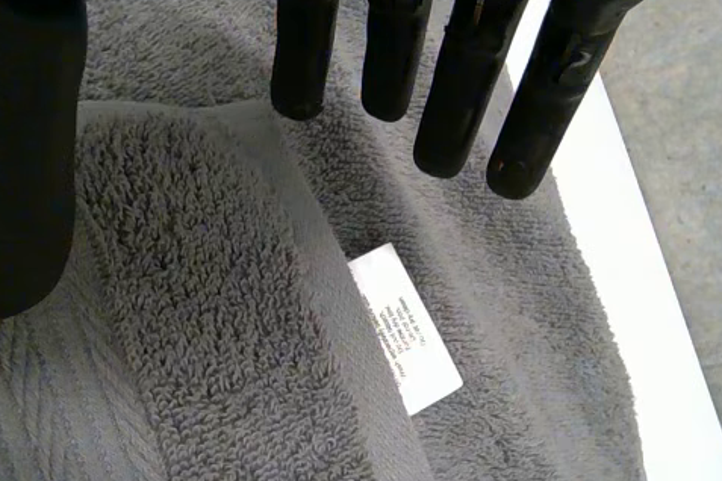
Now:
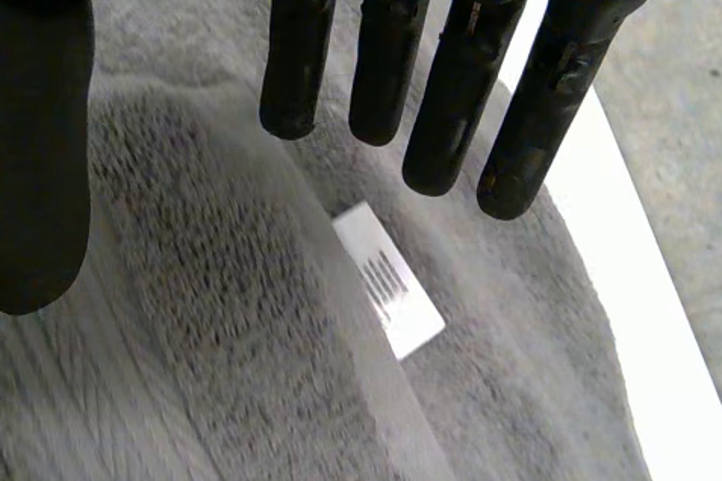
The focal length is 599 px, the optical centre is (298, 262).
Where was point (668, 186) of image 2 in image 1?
[689, 231]
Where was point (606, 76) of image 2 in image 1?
[629, 114]
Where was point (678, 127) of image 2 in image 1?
[703, 172]
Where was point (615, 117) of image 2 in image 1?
[637, 154]
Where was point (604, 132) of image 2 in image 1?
[626, 171]
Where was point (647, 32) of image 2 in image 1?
[676, 74]
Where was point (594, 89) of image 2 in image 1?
[615, 124]
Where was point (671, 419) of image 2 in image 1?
[681, 477]
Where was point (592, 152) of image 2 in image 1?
[613, 190]
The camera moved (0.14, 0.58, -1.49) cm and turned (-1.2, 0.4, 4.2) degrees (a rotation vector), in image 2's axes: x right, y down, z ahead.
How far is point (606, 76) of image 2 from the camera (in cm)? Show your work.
Same point in image 1: (629, 114)
Lens distortion: small
With the camera's turn undone = (629, 114) rotated by (1.2, -0.4, -4.2) degrees = (613, 77)
Disparity in x = 613 - 606 = 7 px, too small to triangulate
Depth by eye ~ 63.9 cm
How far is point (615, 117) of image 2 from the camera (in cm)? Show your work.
Same point in image 1: (637, 154)
Lens distortion: small
With the camera's turn undone = (637, 154) rotated by (1.2, -0.4, -4.2) degrees = (624, 117)
Disparity in x = 624 - 615 = 9 px, too small to triangulate
Depth by eye ~ 62.1 cm
